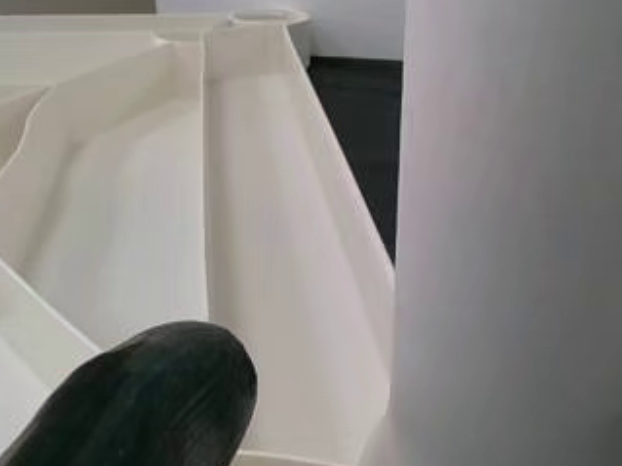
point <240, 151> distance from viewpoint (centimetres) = 38.0
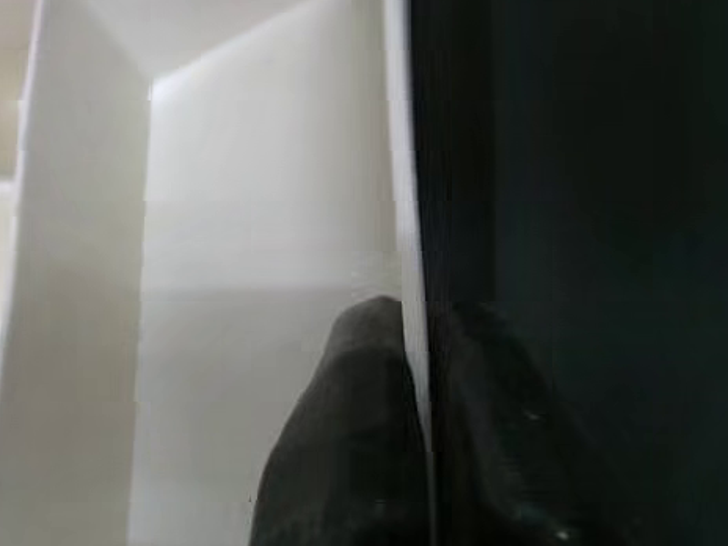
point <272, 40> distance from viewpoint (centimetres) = 15.0
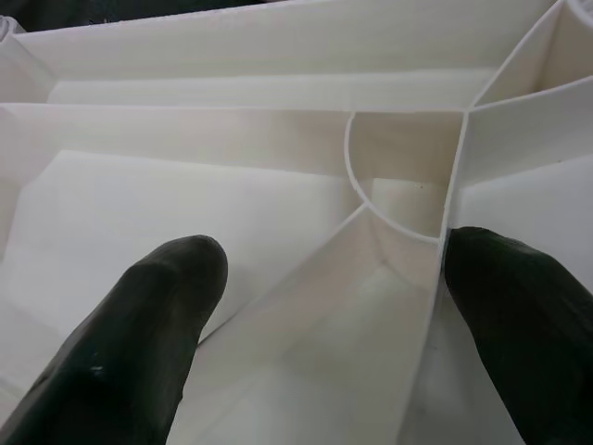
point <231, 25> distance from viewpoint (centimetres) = 15.0
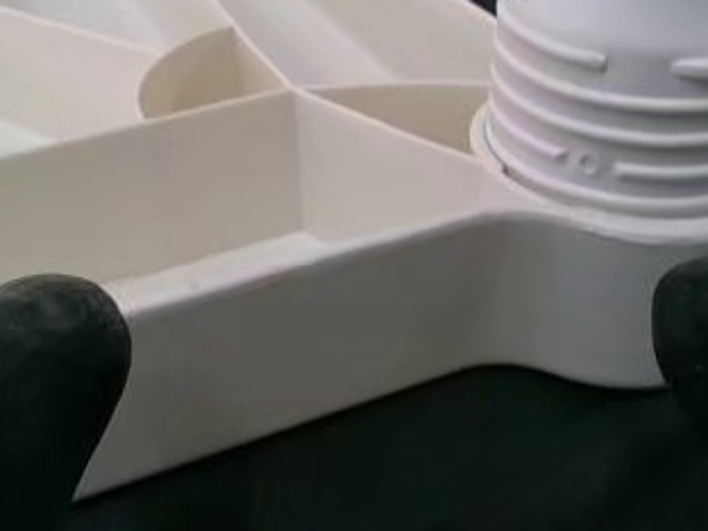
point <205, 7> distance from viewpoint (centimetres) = 22.5
